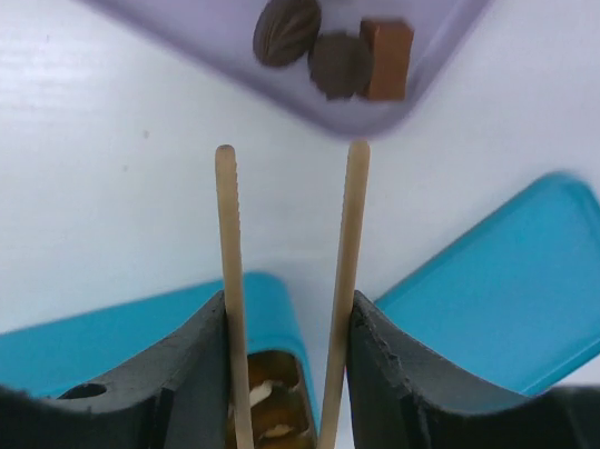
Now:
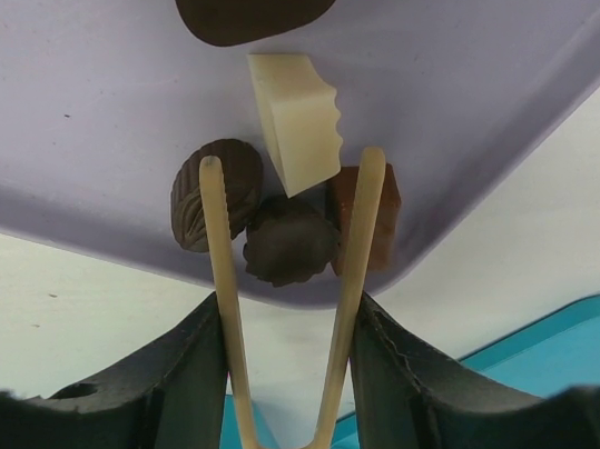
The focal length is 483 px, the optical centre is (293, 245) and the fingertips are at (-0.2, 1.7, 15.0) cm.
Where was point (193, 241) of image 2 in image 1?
[273, 53]
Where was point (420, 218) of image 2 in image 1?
[425, 63]
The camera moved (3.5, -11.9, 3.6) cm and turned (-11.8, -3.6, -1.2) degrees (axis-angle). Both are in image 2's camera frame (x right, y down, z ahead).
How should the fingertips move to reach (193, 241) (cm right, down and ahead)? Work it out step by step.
Match in image 1: (273, 53)
Lens distortion: small
With the camera's turn undone = (273, 53) rotated by (11.8, 3.6, 1.2) degrees = (309, -74)
Disparity in y = -74 - 241 = -315 px
Pixels from centre = -74 - 245 = -319 px
Depth = (focal length · move down - pixels from centre · move ahead) / disparity = (483 · (-11.9) - (-319) · 3.6) / (-315) = (-5747.7 - (-1148.4)) / (-315) = -4599.3 / (-315) = 14.6 cm
Right of the camera = (x - centre x) · depth / focal length = (193 - 293) · 14.6 / 483 = -3.0 cm
Down from the camera = (y - centre y) · depth / focal length = (241 - 245) · 14.6 / 483 = -0.1 cm
From the fingertips = (right, down, depth) - fingertips = (-3.0, -0.1, 14.6) - (-0.2, 1.7, 15.0) = (-2.8, -1.8, -0.4) cm
Would the fingertips close on that exact spot? maybe
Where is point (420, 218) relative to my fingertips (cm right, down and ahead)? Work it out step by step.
Match in image 1: (425, 63)
Lens distortion: small
With the camera's turn undone = (425, 63) rotated by (11.8, 3.6, 1.2) degrees = (480, -64)
Disparity in y = -64 - 218 = -282 px
Pixels from centre = -64 - 245 = -309 px
Depth = (focal length · move down - pixels from centre · move ahead) / disparity = (483 · (-11.9) - (-309) · 3.6) / (-282) = (-5747.7 - (-1112.4)) / (-282) = -4635.3 / (-282) = 16.4 cm
Right of the camera = (x - centre x) · depth / focal length = (420 - 293) · 16.4 / 483 = 4.3 cm
Down from the camera = (y - centre y) · depth / focal length = (218 - 245) · 16.4 / 483 = -0.9 cm
From the fingertips = (right, down, depth) - fingertips = (4.3, -0.9, 16.4) - (-0.2, 1.7, 15.0) = (4.5, -2.6, 1.4) cm
Would the fingertips close on that exact spot? no
